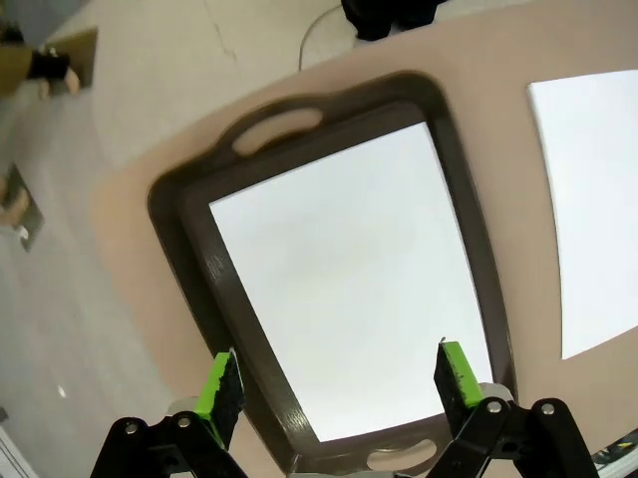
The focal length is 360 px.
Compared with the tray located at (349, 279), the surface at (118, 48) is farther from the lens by 82.3cm.
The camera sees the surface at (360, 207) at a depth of 31.7cm.
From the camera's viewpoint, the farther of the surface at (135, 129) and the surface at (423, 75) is the surface at (135, 129).
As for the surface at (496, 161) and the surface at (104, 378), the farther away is the surface at (104, 378).
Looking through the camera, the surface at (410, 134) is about 29.4cm away.
